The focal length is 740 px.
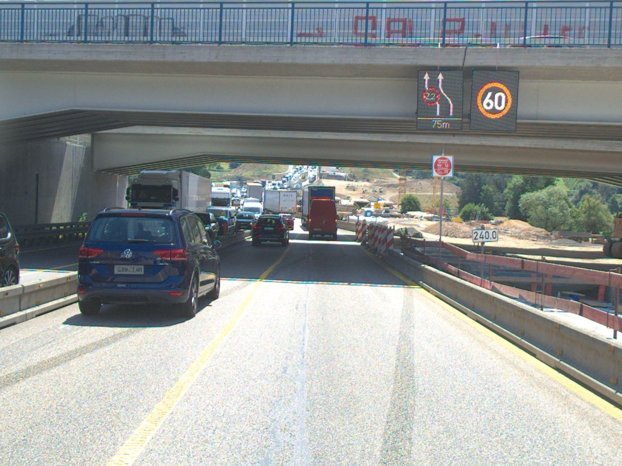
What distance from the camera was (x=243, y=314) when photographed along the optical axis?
484 inches

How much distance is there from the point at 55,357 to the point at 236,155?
48219mm

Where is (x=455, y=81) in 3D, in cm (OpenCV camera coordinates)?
(420, -421, 2145)

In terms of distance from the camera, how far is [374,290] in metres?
17.1

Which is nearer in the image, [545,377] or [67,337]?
[545,377]

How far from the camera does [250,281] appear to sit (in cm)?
1880

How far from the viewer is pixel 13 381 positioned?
7152 mm

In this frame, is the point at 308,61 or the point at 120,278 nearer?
the point at 120,278

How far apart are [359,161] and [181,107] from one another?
1254 inches

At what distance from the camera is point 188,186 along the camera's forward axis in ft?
159

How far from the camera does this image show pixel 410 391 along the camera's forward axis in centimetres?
696

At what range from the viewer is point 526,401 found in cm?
663

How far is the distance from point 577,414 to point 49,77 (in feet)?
79.2

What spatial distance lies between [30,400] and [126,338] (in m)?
3.36

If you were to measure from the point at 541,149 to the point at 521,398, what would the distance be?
46721 millimetres

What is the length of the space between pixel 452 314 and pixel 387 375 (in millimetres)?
5390

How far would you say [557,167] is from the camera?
50.8 m

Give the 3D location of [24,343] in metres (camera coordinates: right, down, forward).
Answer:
(-3.49, 1.28, 9.22)

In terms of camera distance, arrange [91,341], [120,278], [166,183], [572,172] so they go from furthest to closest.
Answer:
1. [572,172]
2. [166,183]
3. [120,278]
4. [91,341]

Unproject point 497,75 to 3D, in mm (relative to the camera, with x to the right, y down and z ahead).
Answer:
(5346, -4320, 21124)

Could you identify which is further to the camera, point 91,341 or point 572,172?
point 572,172

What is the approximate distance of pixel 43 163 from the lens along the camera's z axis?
47.8 m

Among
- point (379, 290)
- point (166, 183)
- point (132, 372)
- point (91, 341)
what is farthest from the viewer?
point (166, 183)
